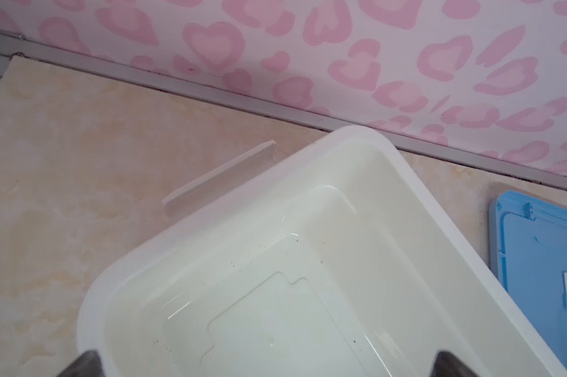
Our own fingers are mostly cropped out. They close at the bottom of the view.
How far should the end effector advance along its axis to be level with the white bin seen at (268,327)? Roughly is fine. 7in.
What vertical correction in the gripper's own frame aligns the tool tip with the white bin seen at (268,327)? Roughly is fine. Down 8in.
